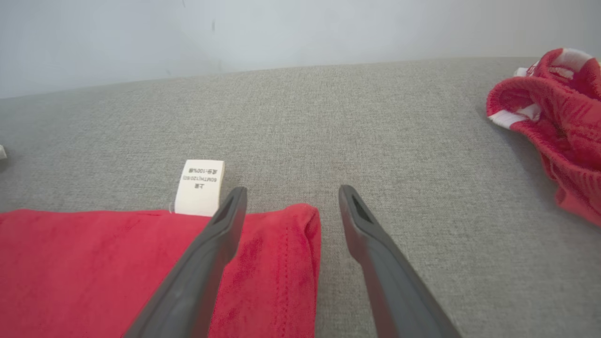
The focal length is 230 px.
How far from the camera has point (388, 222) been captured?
5.09 inches

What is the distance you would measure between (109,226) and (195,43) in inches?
14.52

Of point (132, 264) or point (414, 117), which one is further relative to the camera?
point (414, 117)

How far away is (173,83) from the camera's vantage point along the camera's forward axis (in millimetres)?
251

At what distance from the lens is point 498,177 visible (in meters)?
0.142

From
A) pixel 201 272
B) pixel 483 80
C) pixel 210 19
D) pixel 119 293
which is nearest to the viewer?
pixel 201 272

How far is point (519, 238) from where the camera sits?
11.9cm

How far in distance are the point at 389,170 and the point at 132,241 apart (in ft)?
0.530

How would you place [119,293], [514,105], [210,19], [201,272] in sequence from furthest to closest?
[210,19], [514,105], [119,293], [201,272]

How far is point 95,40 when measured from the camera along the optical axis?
0.380 metres

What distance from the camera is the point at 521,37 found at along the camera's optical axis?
13.25 inches

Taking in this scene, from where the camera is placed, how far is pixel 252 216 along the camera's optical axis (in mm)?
138

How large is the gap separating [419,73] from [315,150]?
0.486 feet

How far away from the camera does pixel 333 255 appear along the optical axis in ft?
0.398

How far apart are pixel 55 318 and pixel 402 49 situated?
1.593 feet

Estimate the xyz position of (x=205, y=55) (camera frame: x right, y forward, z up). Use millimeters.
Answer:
(-165, 397, 229)

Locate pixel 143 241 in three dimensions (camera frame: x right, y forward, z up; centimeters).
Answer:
(-9.0, 13.1, -3.2)

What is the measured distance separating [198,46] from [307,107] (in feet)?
1.014

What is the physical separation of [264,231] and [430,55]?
414 mm

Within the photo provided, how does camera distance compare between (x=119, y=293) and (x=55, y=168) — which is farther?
(x=55, y=168)

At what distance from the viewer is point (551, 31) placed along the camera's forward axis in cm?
32.5

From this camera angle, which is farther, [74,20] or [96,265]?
[74,20]

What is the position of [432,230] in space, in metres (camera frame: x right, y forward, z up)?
(0.072, 0.125, -0.024)
